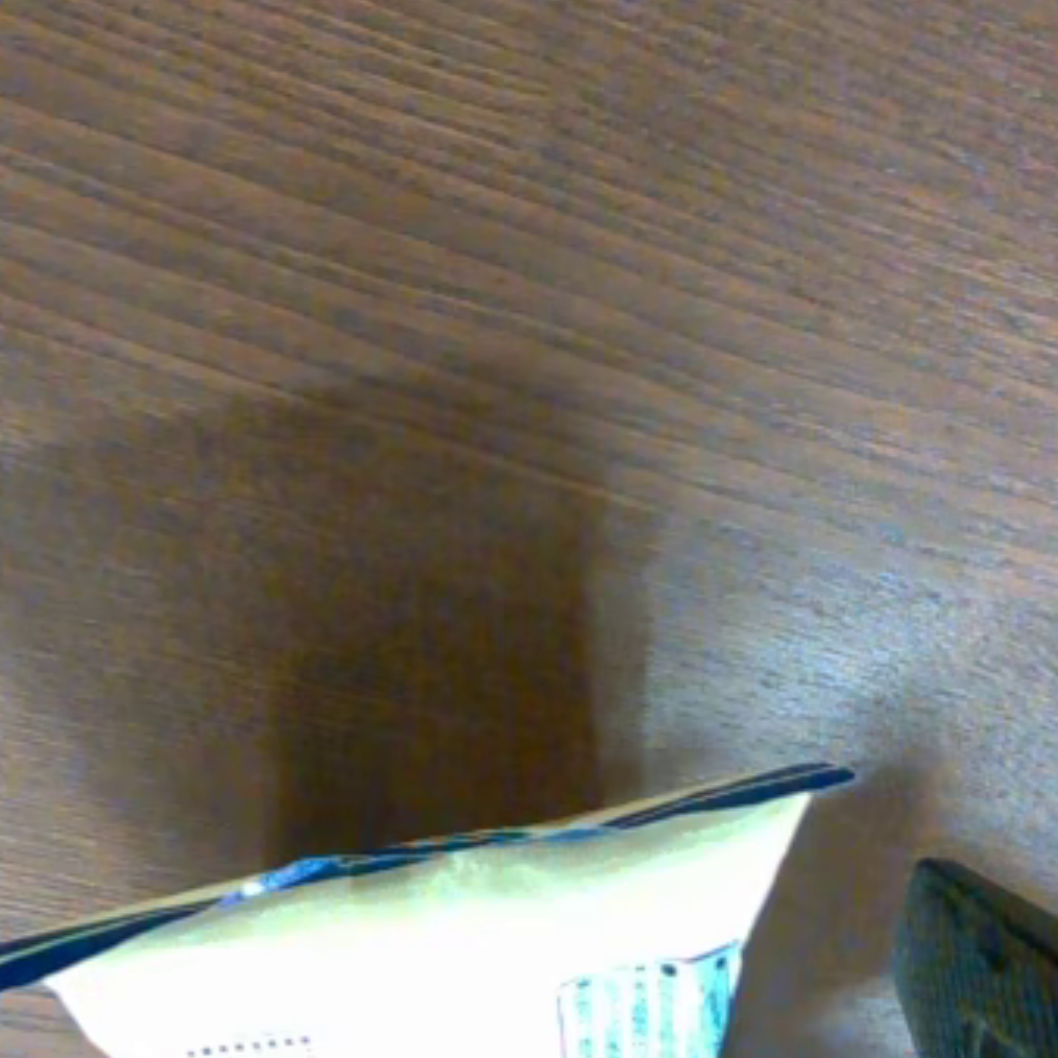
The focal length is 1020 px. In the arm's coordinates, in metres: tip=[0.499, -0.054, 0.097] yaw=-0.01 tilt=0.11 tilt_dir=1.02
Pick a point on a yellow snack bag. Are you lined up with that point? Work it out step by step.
Yellow snack bag: at (436, 968)
Where the gripper would land: (371, 543)
Gap right in the picture ≈ 0.010 m
Gap up in the picture ≈ -0.053 m
Picture right, in the arm's axes = (cos(yaw), sin(yaw)) = (cos(-0.01), sin(-0.01)) = (1.000, -0.010)
Picture up, in the arm's axes = (-sin(yaw), cos(yaw)) = (0.010, 1.000)
Move = gap right × picture right + gap up × picture up = 0.010 × (1.000, -0.010) + (-0.053) × (0.010, 1.000) = (0.009, -0.053) m
Target = tip + move = (0.499, -0.054) + (0.009, -0.053) = (0.508, -0.107) m
Distance to move = √(0.009² + (-0.053)²) = 0.054 m
Lined up (within 0.02 m)? 0.054 ≥ 0.02, so no
